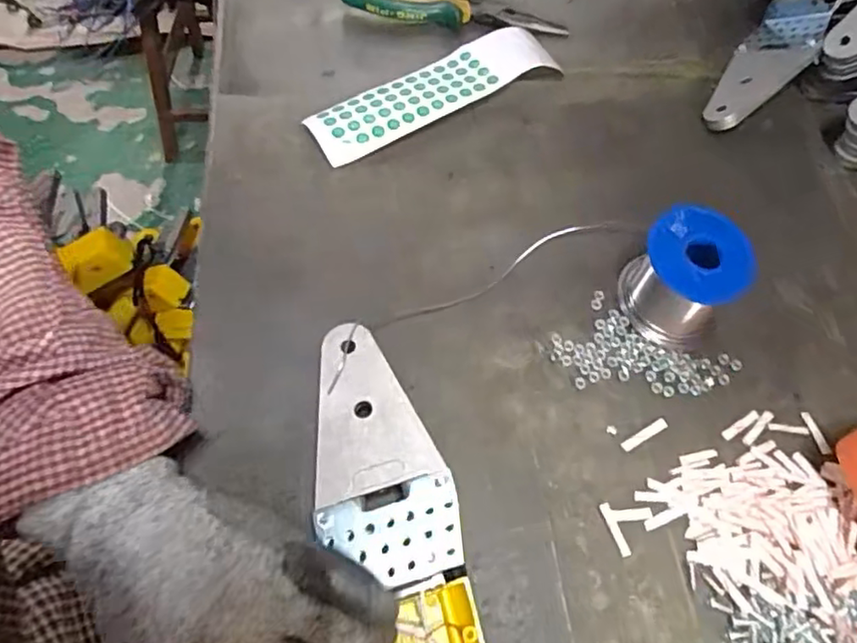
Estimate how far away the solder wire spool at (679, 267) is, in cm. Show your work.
Edges: (631, 324), (734, 221)
True size ≈ 9.3 cm
Size in the image = √((734 - 631)² + (324 - 221)²) = 146 px
Focal length ≈ 620 px
Distance from the camera = focal length · true size / size in the image = 620 · 9.3 / 146 = 39.5 cm
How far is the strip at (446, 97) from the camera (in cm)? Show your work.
Edges: (317, 143), (542, 44)
True size ≈ 19.8 cm
Size in the image = √((542 - 317)² + (143 - 44)²) = 246 px
Distance from the camera = focal length · true size / size in the image = 620 · 19.8 / 246 = 49.9 cm
